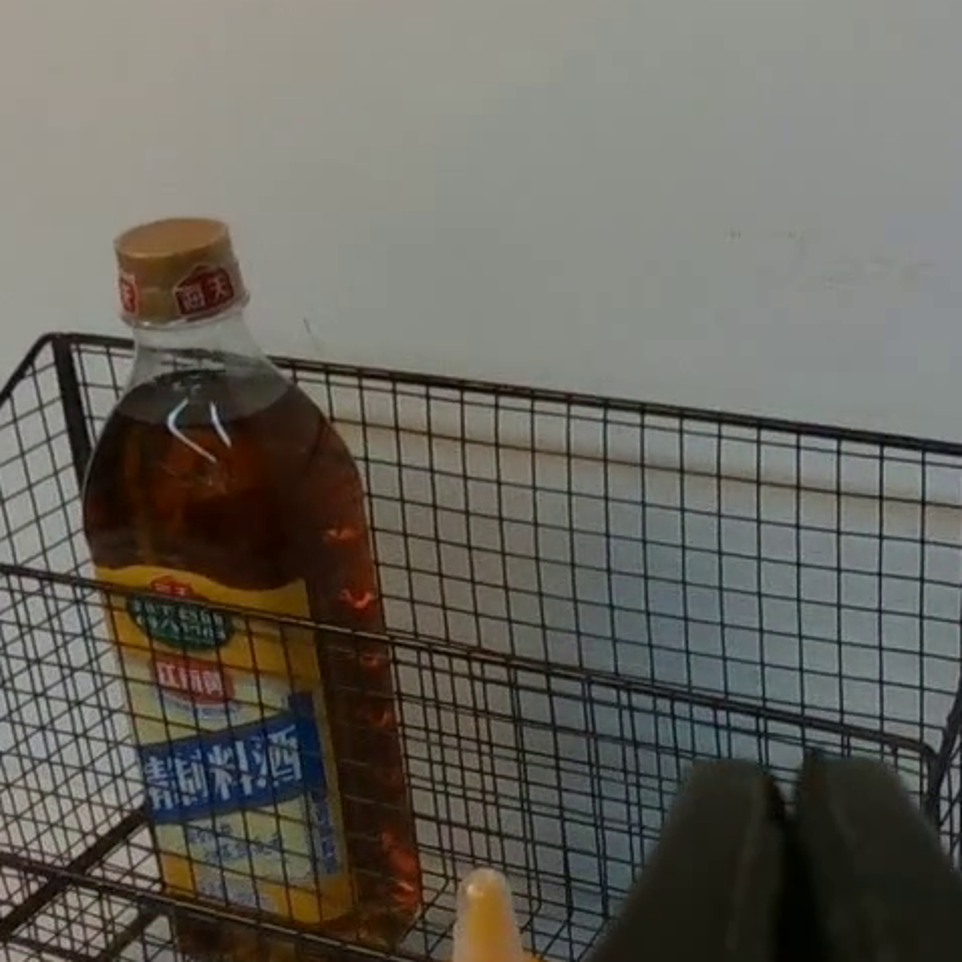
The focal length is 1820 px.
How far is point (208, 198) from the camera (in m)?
0.67
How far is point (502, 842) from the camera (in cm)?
73.4
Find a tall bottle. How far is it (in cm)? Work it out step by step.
Position in the image: (222, 482)
Endpoints: (109, 614), (374, 567)
Size in pixels = sqrt((374 - 109)^2 + (614 - 567)^2) = 269 px
Real size: about 8.2 cm
Distance from the camera = focal length * real size / size in pixels = 1820 * 8.2 / 269 = 55.5 cm
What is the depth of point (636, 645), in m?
0.67
